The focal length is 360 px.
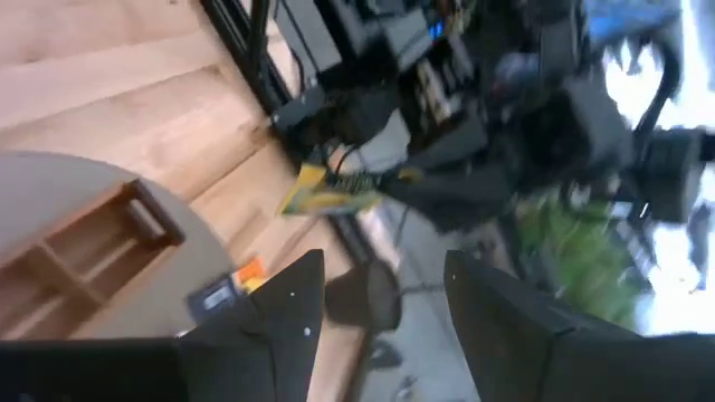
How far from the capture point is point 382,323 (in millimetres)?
565

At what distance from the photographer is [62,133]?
1.074ft

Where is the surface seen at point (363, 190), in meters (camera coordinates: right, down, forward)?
(0.005, -0.007, 0.199)

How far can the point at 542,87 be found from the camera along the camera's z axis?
0.701 ft

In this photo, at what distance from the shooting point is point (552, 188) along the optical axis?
227mm

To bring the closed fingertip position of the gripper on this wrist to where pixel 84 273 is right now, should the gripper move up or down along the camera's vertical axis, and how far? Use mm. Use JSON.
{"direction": "down", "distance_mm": 42}

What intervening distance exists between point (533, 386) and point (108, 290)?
33.6cm

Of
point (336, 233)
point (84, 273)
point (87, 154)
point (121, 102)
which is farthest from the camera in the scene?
point (336, 233)

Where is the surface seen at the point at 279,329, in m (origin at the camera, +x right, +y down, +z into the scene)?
(-0.013, 0.021, 0.061)

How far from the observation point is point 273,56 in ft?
2.150

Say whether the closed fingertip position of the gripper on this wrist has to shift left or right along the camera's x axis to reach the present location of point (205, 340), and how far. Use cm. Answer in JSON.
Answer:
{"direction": "left", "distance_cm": 3.3}

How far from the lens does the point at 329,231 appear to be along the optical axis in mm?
670

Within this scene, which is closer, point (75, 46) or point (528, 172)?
point (528, 172)

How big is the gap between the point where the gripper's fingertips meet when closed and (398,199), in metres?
0.106

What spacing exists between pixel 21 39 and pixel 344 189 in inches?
13.62

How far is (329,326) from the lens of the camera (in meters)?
0.594

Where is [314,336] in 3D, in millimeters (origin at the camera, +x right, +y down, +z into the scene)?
(-10, 33, 89)

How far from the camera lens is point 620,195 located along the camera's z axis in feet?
0.817

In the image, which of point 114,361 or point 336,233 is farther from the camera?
point 336,233

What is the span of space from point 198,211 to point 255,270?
107mm

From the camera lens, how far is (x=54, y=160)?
0.315 metres

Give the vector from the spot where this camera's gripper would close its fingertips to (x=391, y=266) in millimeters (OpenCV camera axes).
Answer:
(55, 92, 522)

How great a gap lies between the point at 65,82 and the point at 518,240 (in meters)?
0.422

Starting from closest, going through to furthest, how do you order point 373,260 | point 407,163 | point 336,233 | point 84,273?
point 407,163, point 84,273, point 373,260, point 336,233

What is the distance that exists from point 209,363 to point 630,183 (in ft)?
0.951

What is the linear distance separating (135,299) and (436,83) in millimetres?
333

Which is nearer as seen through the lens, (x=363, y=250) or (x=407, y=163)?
(x=407, y=163)
